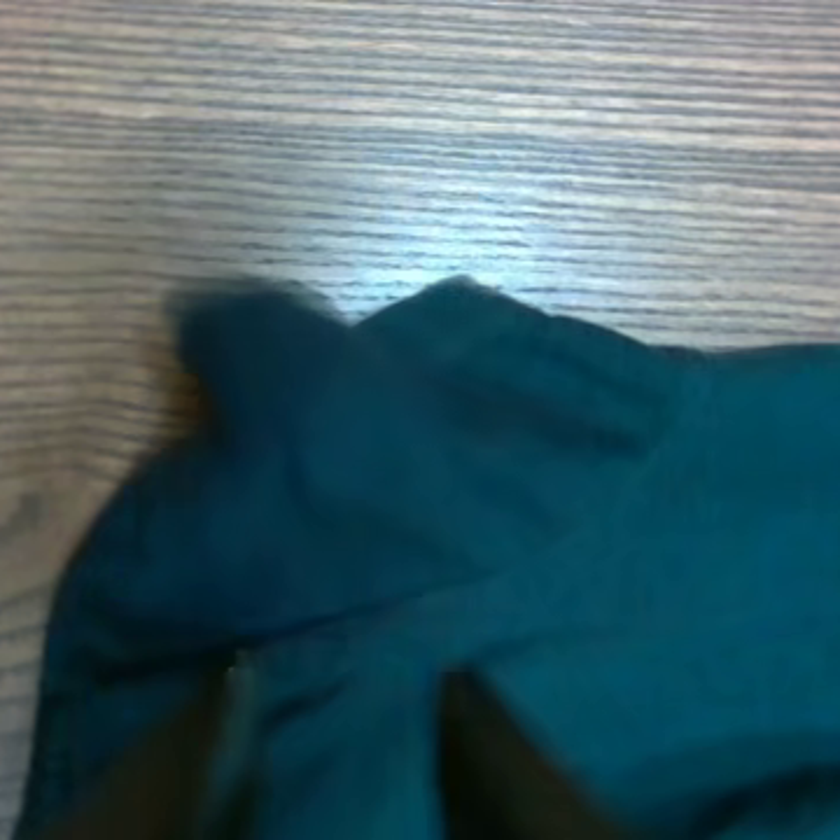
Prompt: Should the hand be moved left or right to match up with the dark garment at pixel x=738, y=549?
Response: right

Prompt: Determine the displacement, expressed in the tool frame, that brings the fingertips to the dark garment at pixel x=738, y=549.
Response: right 100 mm; down 42 mm; forward 89 mm

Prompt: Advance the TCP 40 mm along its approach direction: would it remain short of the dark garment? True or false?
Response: true

